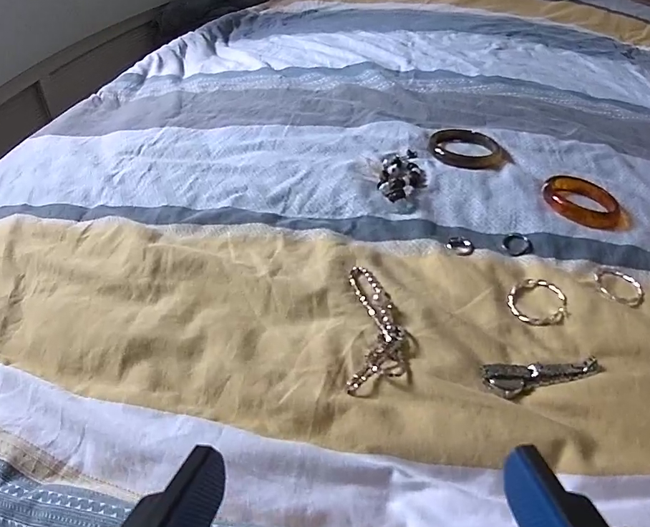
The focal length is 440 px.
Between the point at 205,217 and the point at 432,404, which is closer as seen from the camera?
the point at 432,404

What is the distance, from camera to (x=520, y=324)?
0.824 feet

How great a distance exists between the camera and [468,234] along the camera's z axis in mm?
326

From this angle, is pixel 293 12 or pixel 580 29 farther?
pixel 293 12

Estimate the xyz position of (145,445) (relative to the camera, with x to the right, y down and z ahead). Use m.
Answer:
(-0.103, 0.097, 0.216)

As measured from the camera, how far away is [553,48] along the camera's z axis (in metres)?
0.814

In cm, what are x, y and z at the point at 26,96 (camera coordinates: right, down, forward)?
(-101.0, -60.5, 115.7)

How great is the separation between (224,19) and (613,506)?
4.605 ft

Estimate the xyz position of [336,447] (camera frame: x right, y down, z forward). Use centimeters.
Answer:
(0.5, 9.3, 20.9)

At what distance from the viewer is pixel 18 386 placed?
0.253 m

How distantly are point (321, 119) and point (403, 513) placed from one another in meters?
0.446

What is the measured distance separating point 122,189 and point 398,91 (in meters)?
0.377

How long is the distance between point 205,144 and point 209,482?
45.5cm

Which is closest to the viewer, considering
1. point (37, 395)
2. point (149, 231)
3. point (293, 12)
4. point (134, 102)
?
point (37, 395)

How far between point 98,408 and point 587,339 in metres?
0.308

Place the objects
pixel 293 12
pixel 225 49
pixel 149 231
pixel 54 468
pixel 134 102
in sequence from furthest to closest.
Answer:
pixel 293 12 > pixel 225 49 > pixel 134 102 > pixel 149 231 > pixel 54 468

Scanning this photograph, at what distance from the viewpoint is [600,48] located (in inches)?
33.95

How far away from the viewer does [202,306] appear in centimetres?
29.4

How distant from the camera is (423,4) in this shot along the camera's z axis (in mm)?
1185

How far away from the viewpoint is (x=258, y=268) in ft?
1.029

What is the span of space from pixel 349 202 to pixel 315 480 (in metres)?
0.230

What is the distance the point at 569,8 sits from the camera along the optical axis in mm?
1122

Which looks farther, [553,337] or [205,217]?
[205,217]
